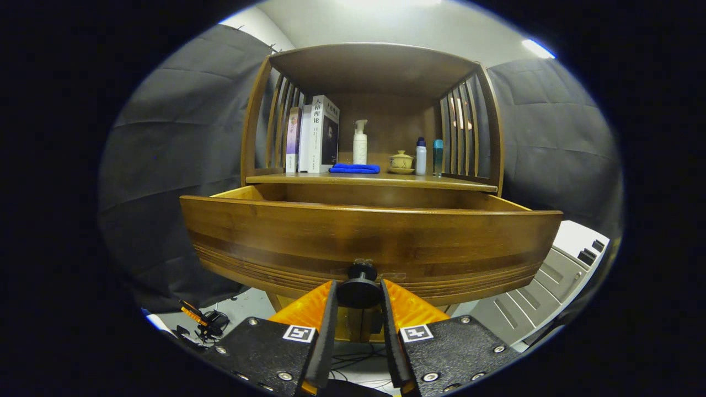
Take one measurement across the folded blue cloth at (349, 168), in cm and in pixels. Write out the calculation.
Actual size: about 13.8 cm
Endpoints: (331, 168), (380, 169)
Size in pixels = sqrt((380 - 331)^2 + (169 - 168)^2) = 49 px
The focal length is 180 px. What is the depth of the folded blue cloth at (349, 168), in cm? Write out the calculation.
Depth = focal length * actual size / size in pixels = 180 * 13.8 / 49 = 50.7 cm
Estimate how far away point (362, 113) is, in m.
0.604
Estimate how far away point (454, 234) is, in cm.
13.5
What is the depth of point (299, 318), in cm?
8.1
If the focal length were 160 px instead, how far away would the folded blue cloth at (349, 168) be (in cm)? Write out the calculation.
Depth = focal length * actual size / size in pixels = 160 * 13.8 / 49 = 45.1 cm
